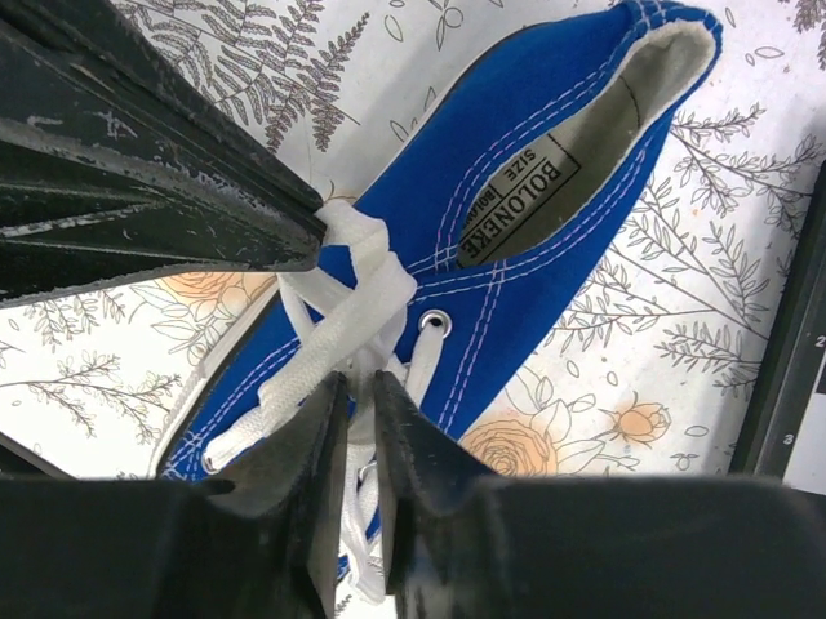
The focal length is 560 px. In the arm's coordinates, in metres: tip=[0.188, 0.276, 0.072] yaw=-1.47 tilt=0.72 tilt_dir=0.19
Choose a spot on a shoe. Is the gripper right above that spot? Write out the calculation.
Shoe: at (496, 206)
Going straight down, the gripper lands at: (359, 384)
Offset right in the image ≈ 0.042 m
Offset up in the image ≈ 0.047 m
Image right, in the arm's axes = (cos(yaw), sin(yaw)) = (cos(-1.47), sin(-1.47)) = (0.101, -0.995)
Image up, in the arm's axes = (-sin(yaw), cos(yaw)) = (0.995, 0.101)
Move = offset right * image right + offset up * image up = 0.042 * (0.101, -0.995) + 0.047 * (0.995, 0.101) = (0.051, -0.037) m
New position = tip + move = (0.188, 0.276) + (0.051, -0.037) = (0.239, 0.239) m
Distance to move = sqrt(0.051^2 + (-0.037)^2) = 0.063 m
Lined up (within 0.02 m)? 0.063 >= 0.02, so no
